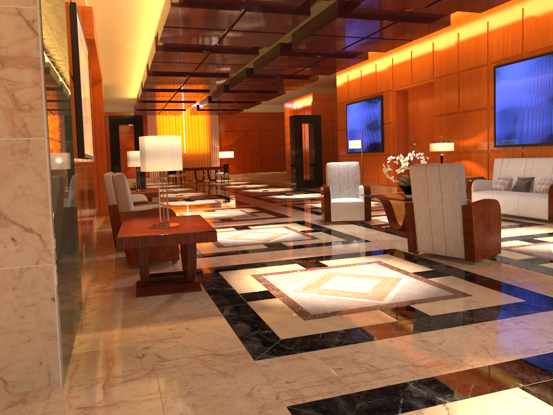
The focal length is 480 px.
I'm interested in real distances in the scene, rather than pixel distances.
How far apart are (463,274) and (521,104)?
200 inches

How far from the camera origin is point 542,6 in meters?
7.63

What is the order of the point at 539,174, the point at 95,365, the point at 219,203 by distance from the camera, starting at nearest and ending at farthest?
the point at 95,365 → the point at 539,174 → the point at 219,203

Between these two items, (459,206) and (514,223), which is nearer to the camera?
(459,206)

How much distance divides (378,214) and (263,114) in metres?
19.9

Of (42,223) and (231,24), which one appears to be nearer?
(42,223)

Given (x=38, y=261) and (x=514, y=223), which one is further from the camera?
(x=514, y=223)

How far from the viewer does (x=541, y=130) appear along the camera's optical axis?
25.2 ft

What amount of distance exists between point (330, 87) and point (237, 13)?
49.0 feet

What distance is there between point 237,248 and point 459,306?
2.99m

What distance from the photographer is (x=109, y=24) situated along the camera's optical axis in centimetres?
1076

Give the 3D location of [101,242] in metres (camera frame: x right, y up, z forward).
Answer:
(-2.38, -0.73, 6.50)

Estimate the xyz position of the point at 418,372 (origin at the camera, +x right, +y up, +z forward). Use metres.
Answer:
(0.69, -0.90, 2.34)

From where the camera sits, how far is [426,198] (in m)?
4.74

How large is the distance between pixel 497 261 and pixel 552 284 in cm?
86

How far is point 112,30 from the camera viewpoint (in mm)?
11247

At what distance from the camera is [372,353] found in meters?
2.58

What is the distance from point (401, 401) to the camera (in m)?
2.07

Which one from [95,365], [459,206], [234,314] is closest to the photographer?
[95,365]

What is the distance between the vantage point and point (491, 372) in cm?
231

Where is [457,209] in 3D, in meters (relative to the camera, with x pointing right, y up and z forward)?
(1.70, -0.20, 4.50)

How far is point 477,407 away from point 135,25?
10822 mm

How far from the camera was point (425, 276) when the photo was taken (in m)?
4.16
